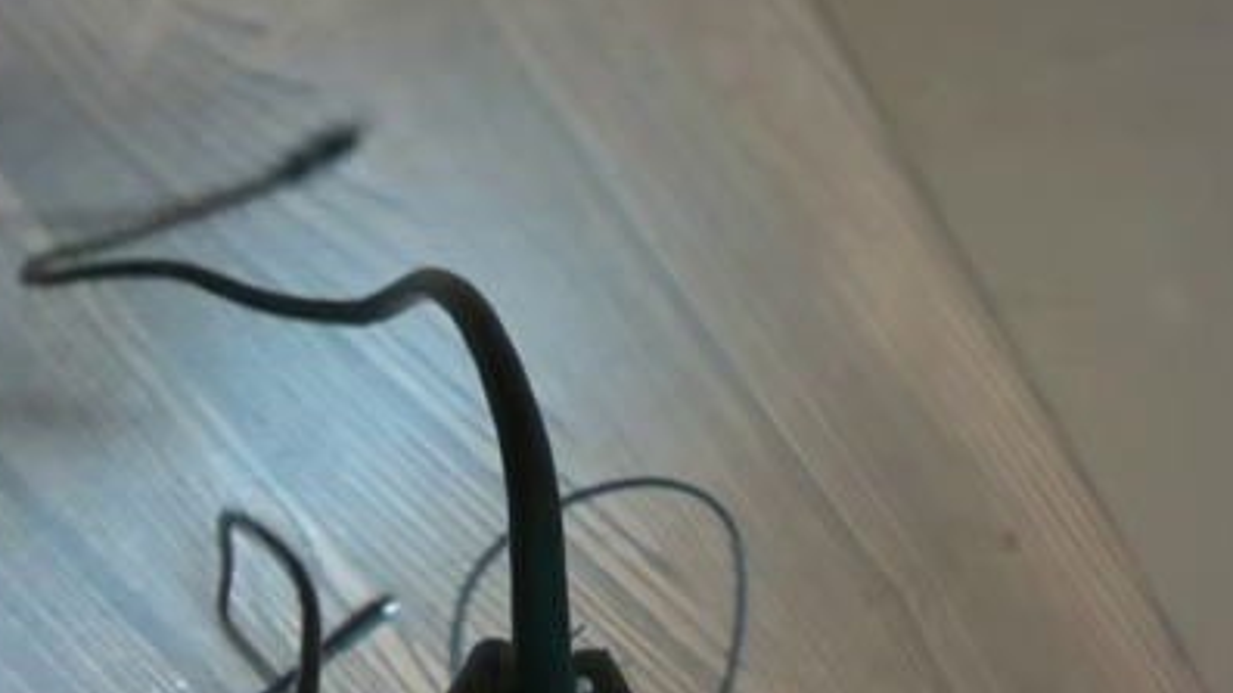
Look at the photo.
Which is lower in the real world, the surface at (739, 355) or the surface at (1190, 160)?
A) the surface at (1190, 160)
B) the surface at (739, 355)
B
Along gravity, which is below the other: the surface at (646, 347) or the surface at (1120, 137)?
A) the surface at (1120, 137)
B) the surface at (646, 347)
B
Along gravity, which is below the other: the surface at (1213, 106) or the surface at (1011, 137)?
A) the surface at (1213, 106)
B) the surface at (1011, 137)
B
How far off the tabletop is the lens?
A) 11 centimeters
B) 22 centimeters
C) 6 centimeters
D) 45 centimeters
D
